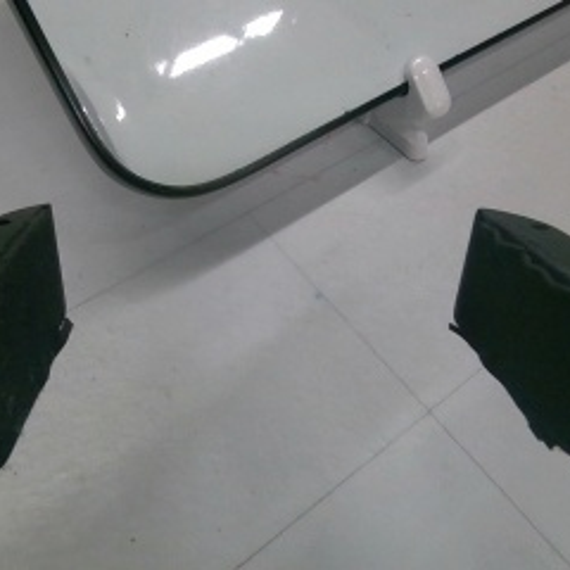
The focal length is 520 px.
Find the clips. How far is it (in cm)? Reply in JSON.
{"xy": [428, 91], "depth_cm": 18.2}
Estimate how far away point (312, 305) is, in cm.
17.3
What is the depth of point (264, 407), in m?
0.15
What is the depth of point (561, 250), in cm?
8.3
